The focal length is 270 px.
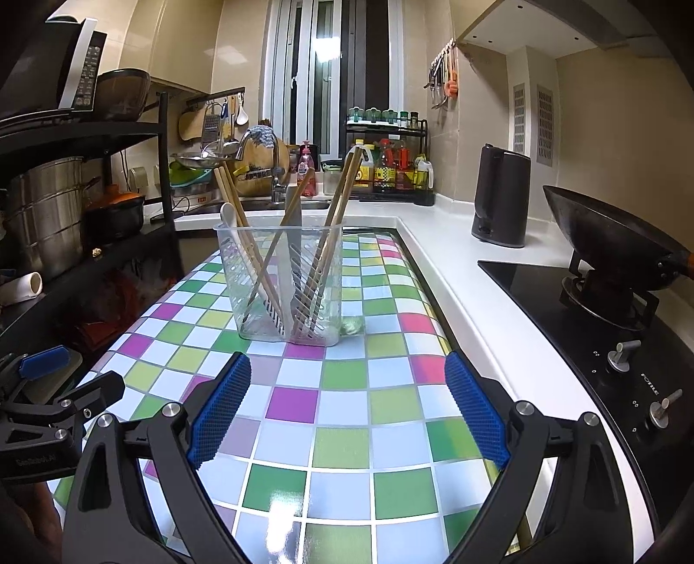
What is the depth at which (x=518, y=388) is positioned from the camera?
0.186m

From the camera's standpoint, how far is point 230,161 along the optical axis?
119.4 centimetres

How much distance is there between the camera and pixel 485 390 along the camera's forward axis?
0.081 metres

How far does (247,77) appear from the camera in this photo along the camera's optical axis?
1.064 meters

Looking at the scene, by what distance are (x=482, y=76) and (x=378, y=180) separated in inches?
26.40

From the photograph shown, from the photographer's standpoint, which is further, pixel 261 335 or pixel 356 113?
pixel 356 113

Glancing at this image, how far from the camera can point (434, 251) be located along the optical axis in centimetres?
51.1

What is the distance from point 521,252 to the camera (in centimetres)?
55.5

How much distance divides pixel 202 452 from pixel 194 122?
1678 millimetres

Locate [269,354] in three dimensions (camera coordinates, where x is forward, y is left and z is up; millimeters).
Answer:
(315, 96, -87)

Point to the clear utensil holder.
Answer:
(289, 278)

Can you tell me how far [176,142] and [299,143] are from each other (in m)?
0.761

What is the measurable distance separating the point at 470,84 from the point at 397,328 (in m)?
0.931

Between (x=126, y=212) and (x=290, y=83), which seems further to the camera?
(x=290, y=83)

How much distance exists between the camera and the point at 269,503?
0.480ft

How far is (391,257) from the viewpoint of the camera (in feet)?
2.000

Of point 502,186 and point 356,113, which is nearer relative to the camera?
point 502,186

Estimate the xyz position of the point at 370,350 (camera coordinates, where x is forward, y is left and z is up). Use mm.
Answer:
(323, -29, -82)
